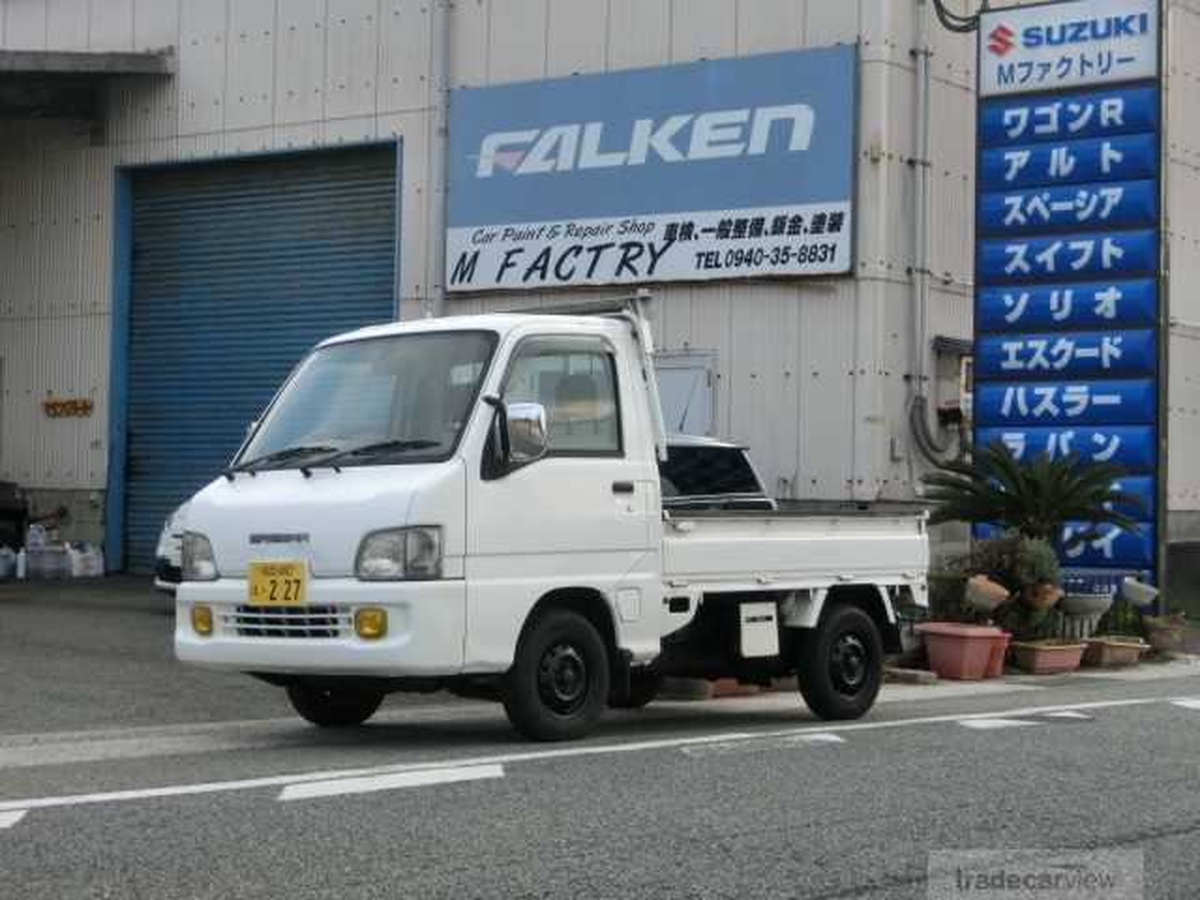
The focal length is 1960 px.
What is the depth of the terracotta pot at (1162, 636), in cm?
1918.8
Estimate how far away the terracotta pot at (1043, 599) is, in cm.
1756.2
